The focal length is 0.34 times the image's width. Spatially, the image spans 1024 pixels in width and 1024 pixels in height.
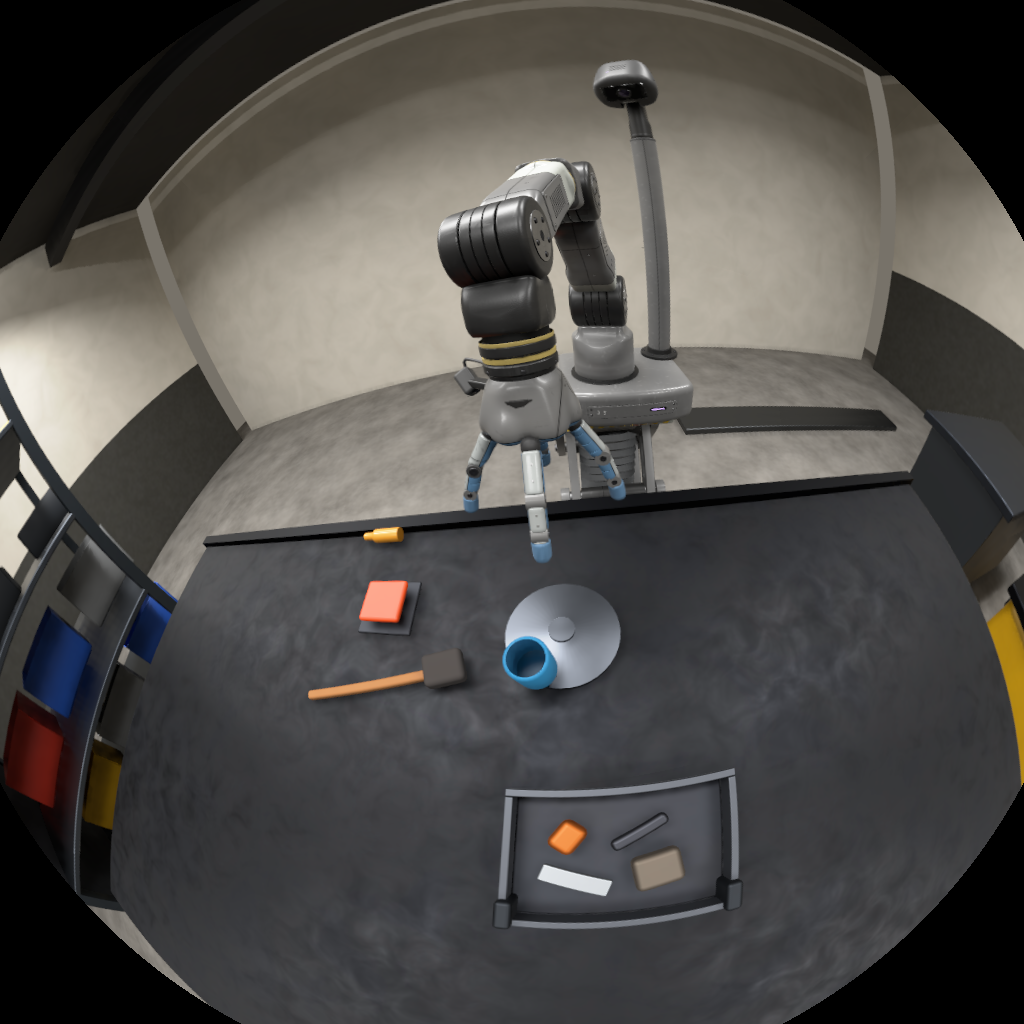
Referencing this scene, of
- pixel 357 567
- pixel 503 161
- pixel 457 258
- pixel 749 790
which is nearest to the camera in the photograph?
pixel 457 258

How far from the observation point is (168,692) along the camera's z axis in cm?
45.3

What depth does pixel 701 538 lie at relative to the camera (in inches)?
20.57

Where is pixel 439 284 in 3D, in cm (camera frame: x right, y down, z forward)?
(-69.6, -218.4, 281.2)

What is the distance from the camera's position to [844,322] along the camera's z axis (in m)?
2.350

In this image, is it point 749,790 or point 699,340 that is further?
point 699,340

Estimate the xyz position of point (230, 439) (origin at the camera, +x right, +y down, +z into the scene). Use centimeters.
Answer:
(-391.8, -100.9, 368.2)

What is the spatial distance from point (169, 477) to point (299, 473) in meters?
2.128

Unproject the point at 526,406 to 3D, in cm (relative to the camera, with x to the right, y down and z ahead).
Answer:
(1.1, -7.7, 24.7)

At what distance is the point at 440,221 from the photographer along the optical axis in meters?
2.343

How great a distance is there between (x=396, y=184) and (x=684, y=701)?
3.816m

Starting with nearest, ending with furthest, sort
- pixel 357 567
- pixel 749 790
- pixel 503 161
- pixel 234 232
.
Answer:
pixel 749 790
pixel 357 567
pixel 503 161
pixel 234 232

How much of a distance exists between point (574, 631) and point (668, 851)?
311 millimetres

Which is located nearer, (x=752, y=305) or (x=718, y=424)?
(x=718, y=424)

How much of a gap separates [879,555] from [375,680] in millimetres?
904

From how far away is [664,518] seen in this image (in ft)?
1.863

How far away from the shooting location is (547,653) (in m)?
0.369

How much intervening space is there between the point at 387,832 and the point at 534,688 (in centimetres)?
28.8

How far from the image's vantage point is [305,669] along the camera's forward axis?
483mm

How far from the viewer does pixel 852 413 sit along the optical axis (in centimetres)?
185.1

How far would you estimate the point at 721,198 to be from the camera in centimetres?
185.7

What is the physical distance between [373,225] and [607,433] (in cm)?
331.7

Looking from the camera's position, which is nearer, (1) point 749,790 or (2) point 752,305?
(1) point 749,790
